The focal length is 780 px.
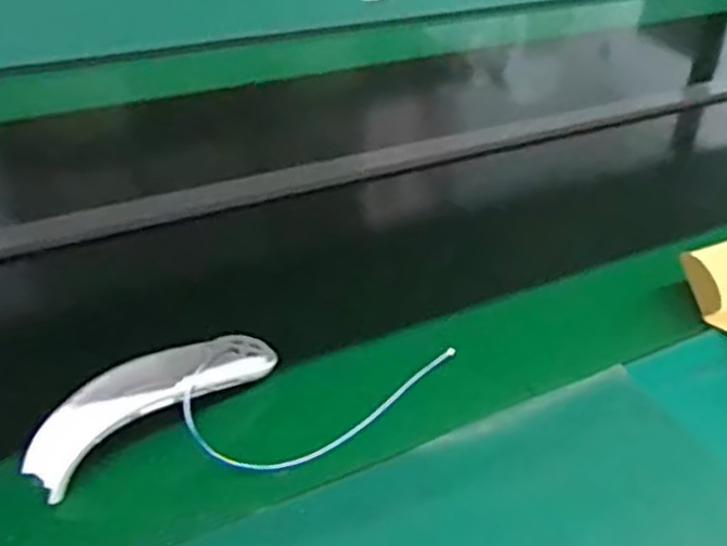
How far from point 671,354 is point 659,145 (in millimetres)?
1261

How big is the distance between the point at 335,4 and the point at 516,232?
25.87 inches

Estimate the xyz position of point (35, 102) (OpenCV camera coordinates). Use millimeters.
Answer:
(-468, -243, 1246)

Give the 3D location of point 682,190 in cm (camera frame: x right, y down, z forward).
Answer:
(77.9, -20.1, 183.2)

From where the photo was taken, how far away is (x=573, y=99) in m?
1.97

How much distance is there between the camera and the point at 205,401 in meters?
0.63

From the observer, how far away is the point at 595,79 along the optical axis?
1936 mm

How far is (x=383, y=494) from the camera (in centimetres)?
56.4

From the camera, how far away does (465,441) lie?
58.6cm

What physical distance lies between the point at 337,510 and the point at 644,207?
4.972ft

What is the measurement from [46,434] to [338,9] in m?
1.46

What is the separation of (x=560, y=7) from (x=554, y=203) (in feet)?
1.41

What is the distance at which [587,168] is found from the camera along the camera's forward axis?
1798 millimetres

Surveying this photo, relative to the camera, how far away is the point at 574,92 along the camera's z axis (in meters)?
1.97

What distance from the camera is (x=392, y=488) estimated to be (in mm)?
567

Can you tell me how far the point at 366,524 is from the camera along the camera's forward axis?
552 millimetres

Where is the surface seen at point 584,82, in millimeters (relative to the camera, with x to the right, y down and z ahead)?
(564, -474, 1953)
